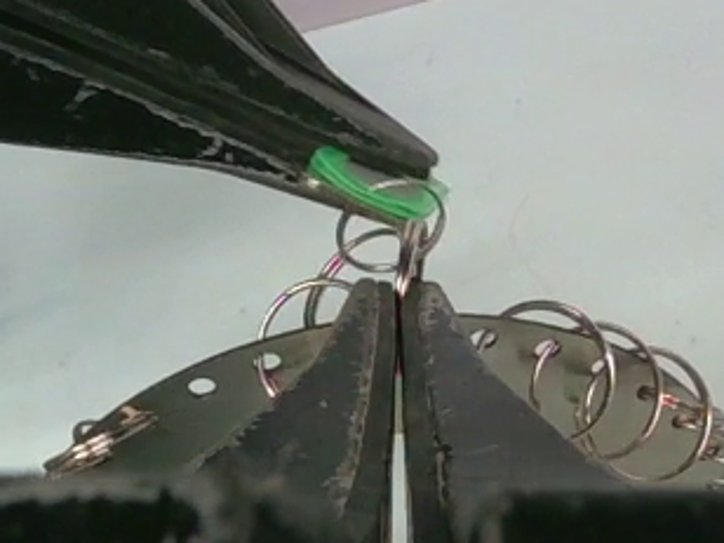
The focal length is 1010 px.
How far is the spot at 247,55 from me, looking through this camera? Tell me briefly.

163mm or so.

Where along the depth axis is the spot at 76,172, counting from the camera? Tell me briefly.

Somewhere near 662mm.

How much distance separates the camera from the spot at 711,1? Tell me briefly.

Approximately 730mm.

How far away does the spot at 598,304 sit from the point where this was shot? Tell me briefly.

Approximately 545mm.

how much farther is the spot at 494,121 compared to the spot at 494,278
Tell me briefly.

Close to 93mm.

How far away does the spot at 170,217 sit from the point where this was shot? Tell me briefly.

Estimated at 624mm.

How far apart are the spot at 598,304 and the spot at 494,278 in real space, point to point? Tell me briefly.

Close to 59mm.

